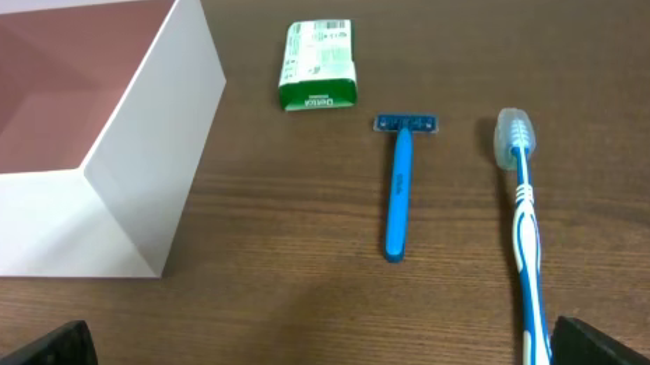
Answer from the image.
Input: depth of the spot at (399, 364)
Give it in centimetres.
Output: ~21.5 centimetres
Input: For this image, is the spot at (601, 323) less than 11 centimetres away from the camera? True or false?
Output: False
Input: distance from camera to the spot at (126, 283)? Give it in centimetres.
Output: ~26.2 centimetres
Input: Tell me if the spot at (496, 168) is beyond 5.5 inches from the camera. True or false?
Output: True
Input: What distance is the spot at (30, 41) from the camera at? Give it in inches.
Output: ~14.2 inches
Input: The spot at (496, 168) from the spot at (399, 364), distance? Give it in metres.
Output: ~0.140 metres
